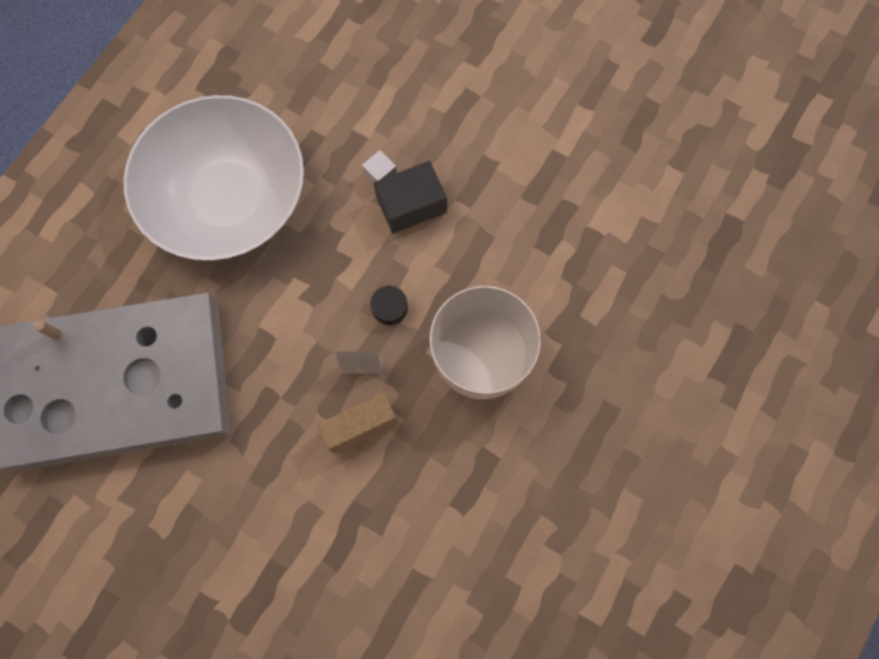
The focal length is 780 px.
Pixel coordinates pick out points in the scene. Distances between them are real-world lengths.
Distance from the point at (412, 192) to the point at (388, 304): 5 inches
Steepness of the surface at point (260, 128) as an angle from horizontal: 52°
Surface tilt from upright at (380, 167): 89°
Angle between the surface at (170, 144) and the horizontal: 49°
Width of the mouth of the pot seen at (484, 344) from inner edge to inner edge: 4 inches
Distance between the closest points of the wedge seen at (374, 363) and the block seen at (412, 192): 5 inches
